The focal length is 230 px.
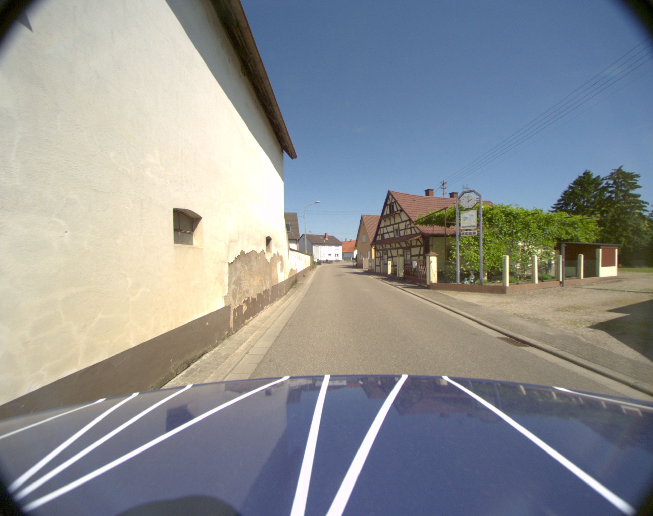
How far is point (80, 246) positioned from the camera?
1809 millimetres

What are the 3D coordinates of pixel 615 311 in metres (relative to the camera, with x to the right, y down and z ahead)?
(8.15, 1.45, 6.49)

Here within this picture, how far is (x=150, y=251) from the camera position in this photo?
251 cm

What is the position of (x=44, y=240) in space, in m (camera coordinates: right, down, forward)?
(-1.97, -0.14, 1.60)

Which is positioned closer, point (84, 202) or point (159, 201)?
point (84, 202)

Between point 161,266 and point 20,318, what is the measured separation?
1232 millimetres

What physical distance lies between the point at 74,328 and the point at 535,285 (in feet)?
44.0

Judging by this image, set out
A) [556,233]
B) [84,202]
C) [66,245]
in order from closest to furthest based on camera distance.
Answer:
[66,245], [84,202], [556,233]

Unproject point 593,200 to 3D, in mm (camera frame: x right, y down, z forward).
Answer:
(45501, -10337, 39258)

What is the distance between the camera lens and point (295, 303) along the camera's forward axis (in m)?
8.58

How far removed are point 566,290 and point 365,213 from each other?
28189 mm

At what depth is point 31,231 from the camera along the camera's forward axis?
1.53 m

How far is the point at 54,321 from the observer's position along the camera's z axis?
1650 millimetres

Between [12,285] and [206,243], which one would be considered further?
[206,243]

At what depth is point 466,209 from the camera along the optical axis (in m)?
9.93

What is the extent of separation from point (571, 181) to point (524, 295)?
5481cm

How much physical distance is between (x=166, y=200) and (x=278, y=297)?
5.72m

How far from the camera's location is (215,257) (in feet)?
12.7

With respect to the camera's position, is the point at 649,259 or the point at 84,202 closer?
the point at 84,202

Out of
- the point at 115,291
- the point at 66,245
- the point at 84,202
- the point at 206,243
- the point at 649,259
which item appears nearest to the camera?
the point at 66,245

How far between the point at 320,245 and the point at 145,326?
69422 mm

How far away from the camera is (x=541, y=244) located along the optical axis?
527 inches

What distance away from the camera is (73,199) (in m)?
1.76
